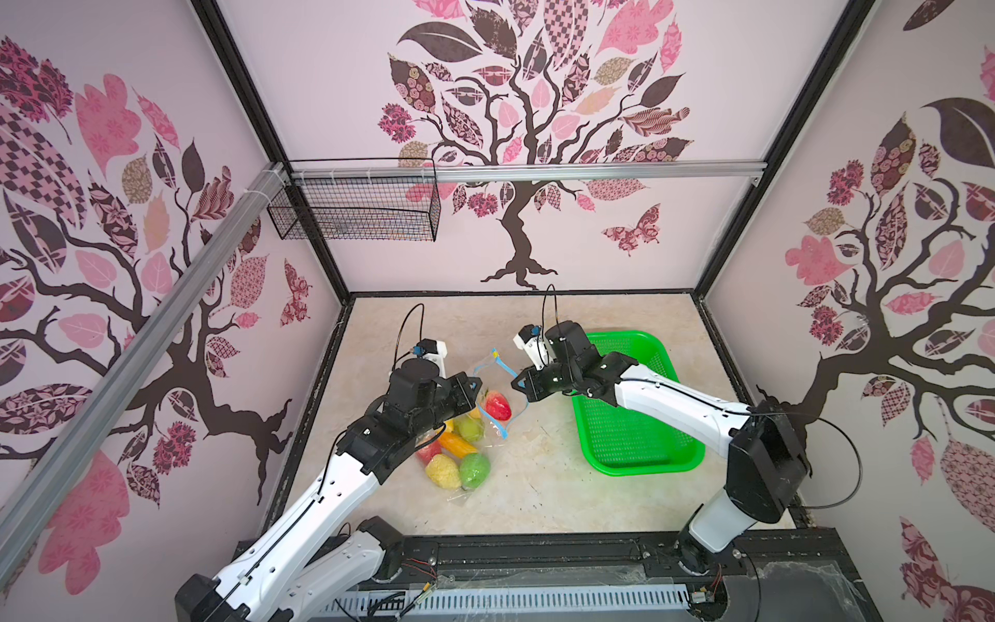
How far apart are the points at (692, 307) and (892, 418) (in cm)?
59.4
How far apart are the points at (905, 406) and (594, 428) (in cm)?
56.2
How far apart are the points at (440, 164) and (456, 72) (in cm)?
20.9
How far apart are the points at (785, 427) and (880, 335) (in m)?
0.404
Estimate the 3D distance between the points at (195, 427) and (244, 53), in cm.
73.6
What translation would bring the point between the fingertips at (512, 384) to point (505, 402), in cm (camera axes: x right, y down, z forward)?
-1.7, 4.1, 0.8
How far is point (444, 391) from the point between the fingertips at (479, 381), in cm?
11.6
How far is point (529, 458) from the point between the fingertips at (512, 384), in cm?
20.6
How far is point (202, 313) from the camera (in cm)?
70.1
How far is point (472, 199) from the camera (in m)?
1.031
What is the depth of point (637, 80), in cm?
80.1
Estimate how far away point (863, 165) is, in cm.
70.9
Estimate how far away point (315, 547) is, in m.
0.457
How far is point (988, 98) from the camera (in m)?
0.528
